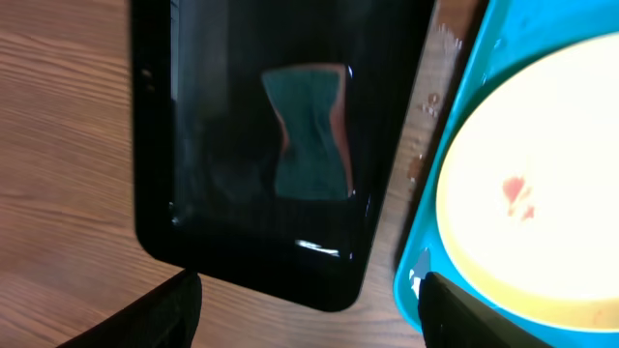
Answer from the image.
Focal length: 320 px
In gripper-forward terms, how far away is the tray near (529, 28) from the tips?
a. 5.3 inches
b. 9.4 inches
a.
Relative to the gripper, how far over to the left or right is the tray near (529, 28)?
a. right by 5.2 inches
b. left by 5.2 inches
a.
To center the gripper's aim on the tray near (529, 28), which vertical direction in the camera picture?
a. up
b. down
a.
